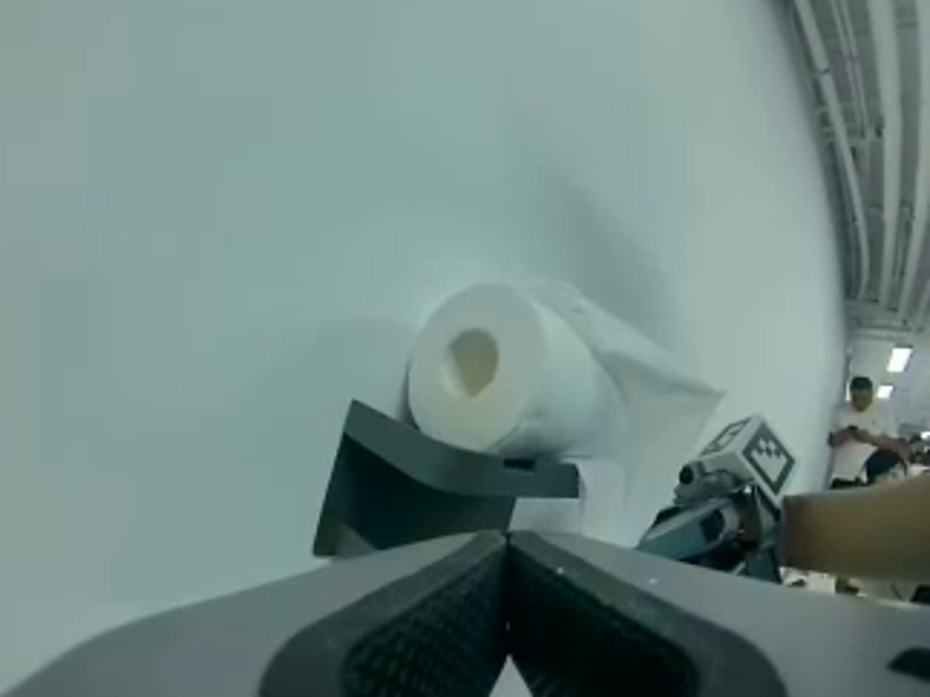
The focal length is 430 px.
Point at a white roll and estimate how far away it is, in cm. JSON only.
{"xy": [505, 378], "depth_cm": 21.6}
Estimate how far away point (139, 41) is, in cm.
14.6
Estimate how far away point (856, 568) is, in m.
0.288
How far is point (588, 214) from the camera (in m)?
0.403
